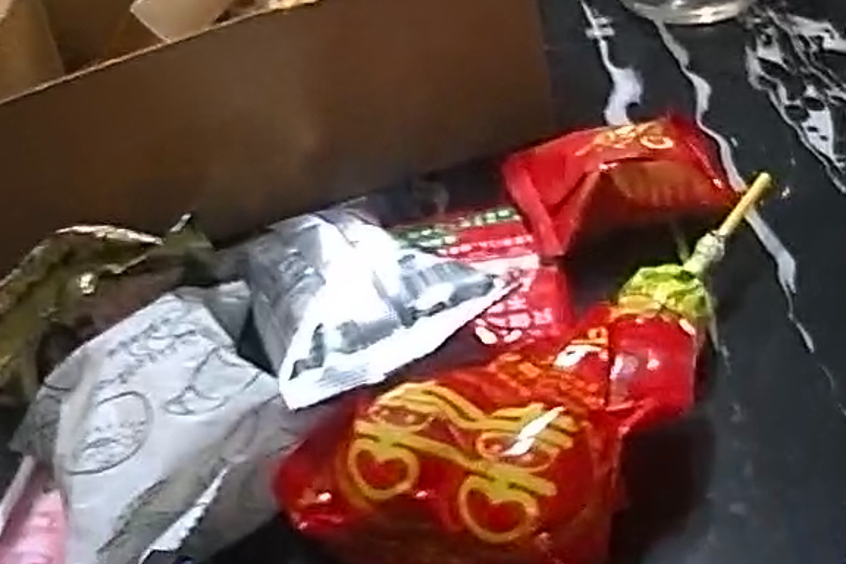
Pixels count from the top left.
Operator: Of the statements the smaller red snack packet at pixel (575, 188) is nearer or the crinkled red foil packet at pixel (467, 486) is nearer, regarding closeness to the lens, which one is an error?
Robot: the smaller red snack packet is nearer
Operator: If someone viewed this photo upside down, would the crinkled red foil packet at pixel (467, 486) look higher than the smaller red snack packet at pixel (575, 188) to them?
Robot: yes
